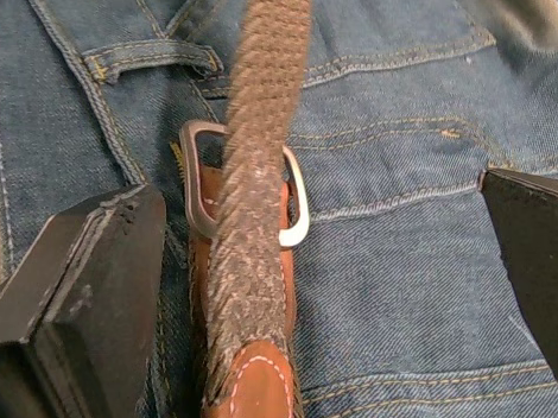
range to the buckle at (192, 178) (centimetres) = 14.5
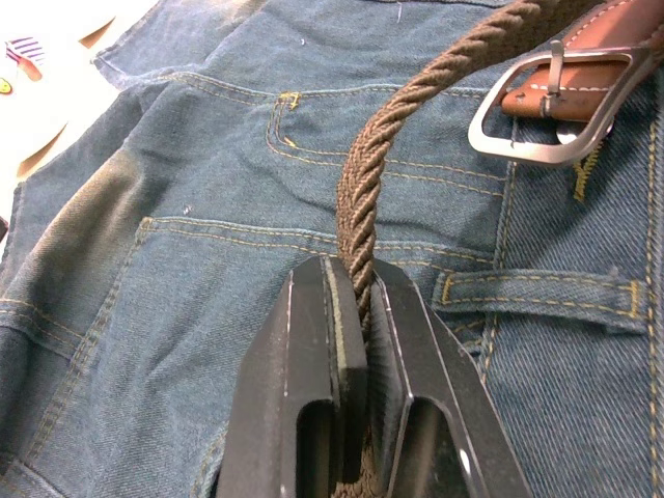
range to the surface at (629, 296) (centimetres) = 9.7
